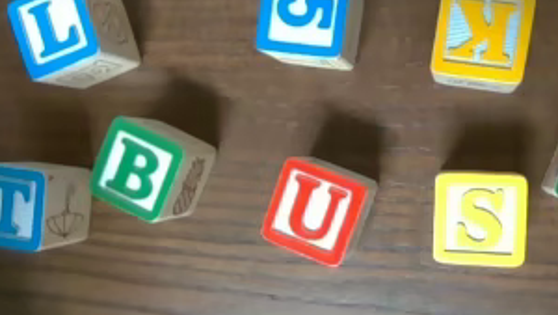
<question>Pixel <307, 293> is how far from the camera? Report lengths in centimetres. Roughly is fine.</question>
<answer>24</answer>
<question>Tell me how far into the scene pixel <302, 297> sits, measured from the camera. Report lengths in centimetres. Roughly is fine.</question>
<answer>24</answer>
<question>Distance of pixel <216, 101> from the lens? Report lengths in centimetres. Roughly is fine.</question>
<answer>25</answer>
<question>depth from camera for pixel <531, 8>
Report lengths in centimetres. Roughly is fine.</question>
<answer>18</answer>
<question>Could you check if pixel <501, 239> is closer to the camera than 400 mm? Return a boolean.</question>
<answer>True</answer>
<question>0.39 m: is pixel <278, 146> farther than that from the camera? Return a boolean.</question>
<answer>False</answer>
